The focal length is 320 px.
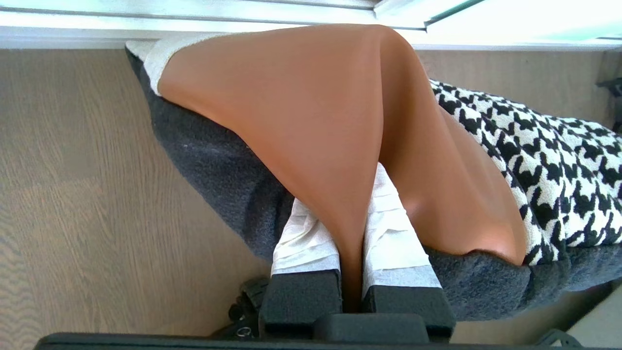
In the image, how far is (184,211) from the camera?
2.119ft

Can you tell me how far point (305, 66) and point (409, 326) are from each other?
0.09 meters

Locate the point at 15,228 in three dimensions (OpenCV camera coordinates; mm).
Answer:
(-485, 79, 511)

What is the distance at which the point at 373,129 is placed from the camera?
4.05 inches

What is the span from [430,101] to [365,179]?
46 mm

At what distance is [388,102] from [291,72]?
3.9 cm

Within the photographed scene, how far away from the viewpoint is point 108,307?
0.58 m

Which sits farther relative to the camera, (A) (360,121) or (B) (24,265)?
(B) (24,265)

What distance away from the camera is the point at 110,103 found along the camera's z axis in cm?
56.8

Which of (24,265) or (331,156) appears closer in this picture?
(331,156)

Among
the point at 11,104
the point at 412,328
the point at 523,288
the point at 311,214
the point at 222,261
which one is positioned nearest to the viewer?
the point at 412,328

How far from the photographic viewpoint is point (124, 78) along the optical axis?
57.7cm

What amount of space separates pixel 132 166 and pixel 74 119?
0.387 ft

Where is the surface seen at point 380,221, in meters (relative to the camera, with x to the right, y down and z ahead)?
(0.020, 0.012, 0.093)

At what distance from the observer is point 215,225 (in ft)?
2.23

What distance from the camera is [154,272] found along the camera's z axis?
62.3 centimetres

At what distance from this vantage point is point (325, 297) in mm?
73

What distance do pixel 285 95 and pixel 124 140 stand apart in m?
0.58

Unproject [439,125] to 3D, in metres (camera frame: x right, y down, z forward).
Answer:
(0.047, -0.020, 0.118)

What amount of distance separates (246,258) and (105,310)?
10.94 inches

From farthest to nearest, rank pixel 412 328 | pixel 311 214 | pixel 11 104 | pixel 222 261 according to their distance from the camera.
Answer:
1. pixel 222 261
2. pixel 11 104
3. pixel 311 214
4. pixel 412 328

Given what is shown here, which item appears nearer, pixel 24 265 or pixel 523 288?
pixel 523 288

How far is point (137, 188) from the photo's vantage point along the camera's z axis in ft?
1.97
